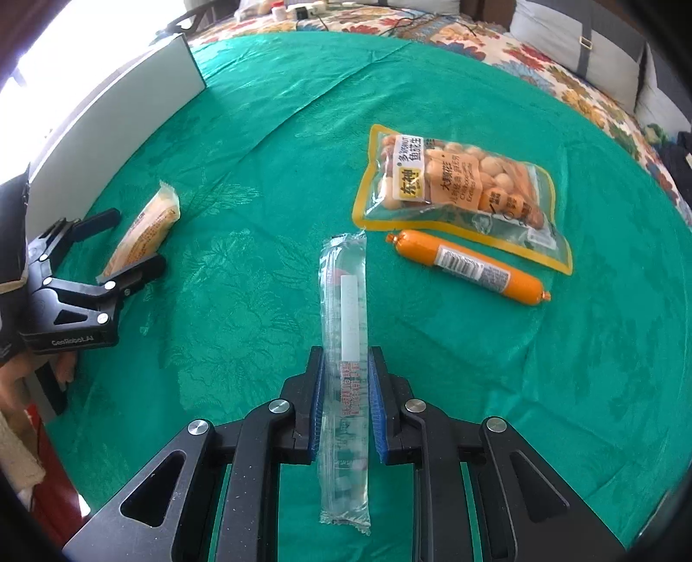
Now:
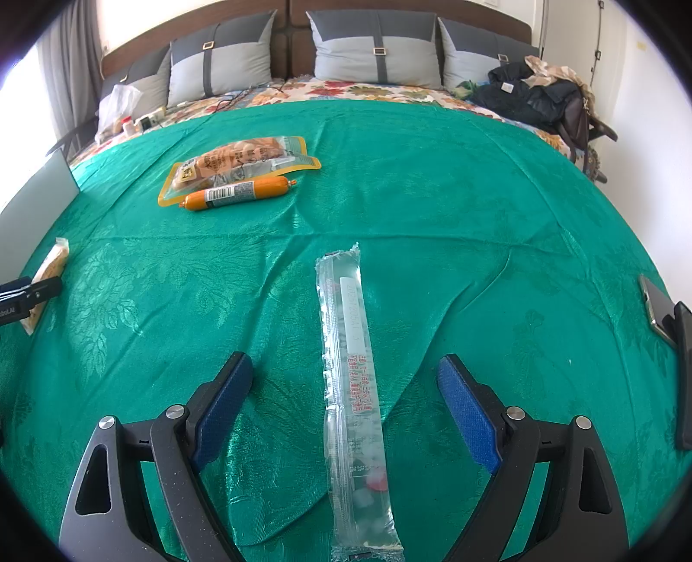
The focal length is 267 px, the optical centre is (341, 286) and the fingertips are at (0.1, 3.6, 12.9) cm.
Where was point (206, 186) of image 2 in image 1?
[435, 222]
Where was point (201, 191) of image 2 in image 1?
[430, 238]
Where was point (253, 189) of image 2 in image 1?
[505, 287]
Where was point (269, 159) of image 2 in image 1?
[527, 224]
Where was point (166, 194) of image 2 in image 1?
[370, 207]
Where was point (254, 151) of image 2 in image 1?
[516, 204]
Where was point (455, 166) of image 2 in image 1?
[653, 318]
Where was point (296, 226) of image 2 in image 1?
[526, 378]
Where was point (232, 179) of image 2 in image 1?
[472, 227]
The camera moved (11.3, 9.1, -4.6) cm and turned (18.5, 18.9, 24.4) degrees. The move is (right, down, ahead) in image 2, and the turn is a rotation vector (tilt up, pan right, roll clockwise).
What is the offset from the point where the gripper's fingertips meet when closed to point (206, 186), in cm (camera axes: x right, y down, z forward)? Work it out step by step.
Match in image 1: (435, 222)
Lens distortion: too large to triangulate
Depth ≈ 19.9 cm
Right of the camera ≈ -11.7 cm
Down from the camera ≈ -8.7 cm
Offset = (right, down, depth) - fingertips = (-11.7, -8.7, 19.9) - (0.1, 3.6, 12.9) = (-11.8, -12.3, 7.0) cm
Is that point where the fingertips would close? no
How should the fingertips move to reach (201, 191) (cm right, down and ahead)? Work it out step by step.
Match in image 1: (430, 238)
Lens distortion: too large to triangulate
Depth ≈ 18.8 cm
Right of the camera ≈ -11.6 cm
Down from the camera ≈ -7.8 cm
Offset = (right, down, depth) - fingertips = (-11.6, -7.8, 18.8) - (0.1, 3.6, 12.9) = (-11.7, -11.4, 5.9) cm
Is that point where the fingertips would close? no
